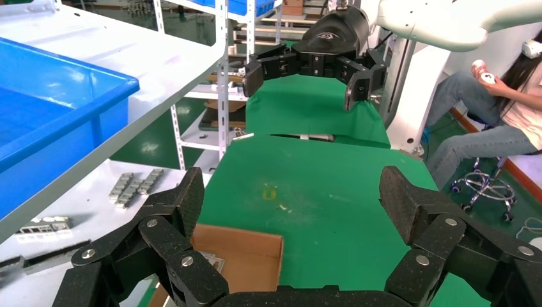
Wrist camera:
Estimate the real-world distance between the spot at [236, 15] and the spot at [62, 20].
31.5 in
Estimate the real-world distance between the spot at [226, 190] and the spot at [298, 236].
8.4 in
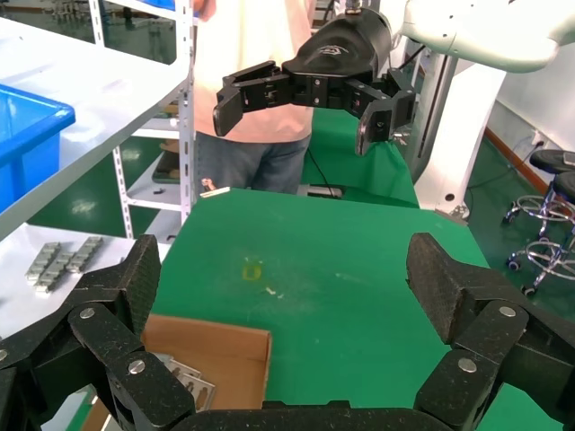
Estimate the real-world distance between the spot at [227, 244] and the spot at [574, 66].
121.4 in
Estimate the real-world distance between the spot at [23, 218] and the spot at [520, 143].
142.6 in
